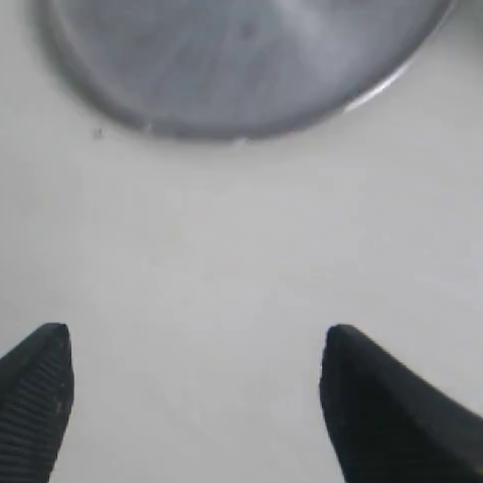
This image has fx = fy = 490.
Q1. Find the left/right offset of the silver plate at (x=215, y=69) relative to the tips of the gripper.
A1. 1.3 centimetres right

Q2. Given the wrist camera frame, should the end effector be moved up or down to point directly at the silver plate?
A2. Up

Q3. Approach-axis distance from fingertips to the silver plate, please.
A3. 21.6 centimetres

